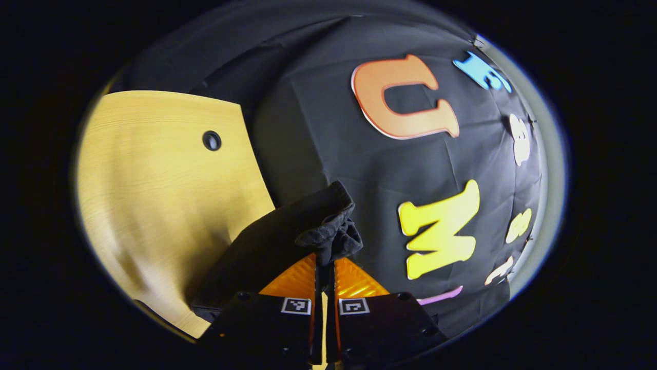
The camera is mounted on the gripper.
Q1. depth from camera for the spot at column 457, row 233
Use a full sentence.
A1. The spot at column 457, row 233 appears at a camera distance of 15.3 in.

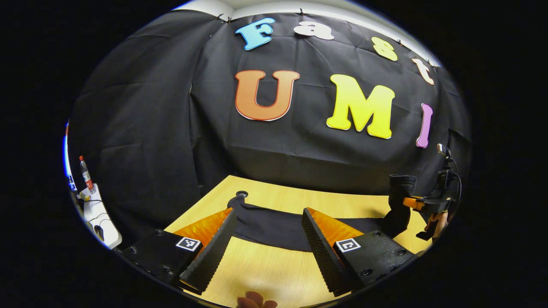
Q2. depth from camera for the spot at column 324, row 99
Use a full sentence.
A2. The spot at column 324, row 99 appears at a camera distance of 21.4 in.

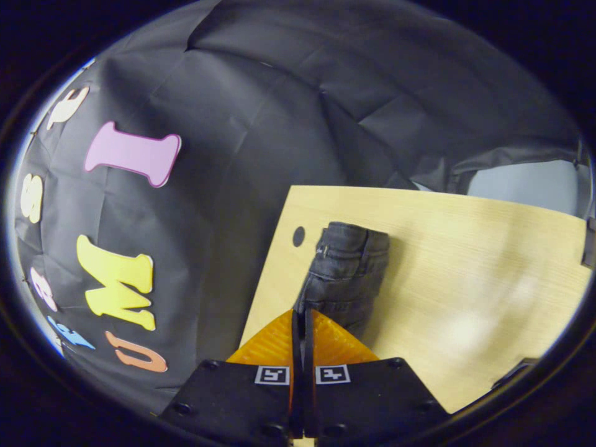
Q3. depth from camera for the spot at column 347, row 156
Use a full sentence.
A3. The spot at column 347, row 156 appears at a camera distance of 27.5 in.

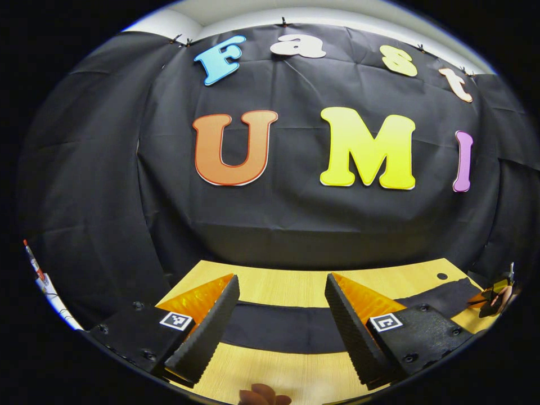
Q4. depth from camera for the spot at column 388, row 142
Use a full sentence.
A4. The spot at column 388, row 142 appears at a camera distance of 18.8 in.

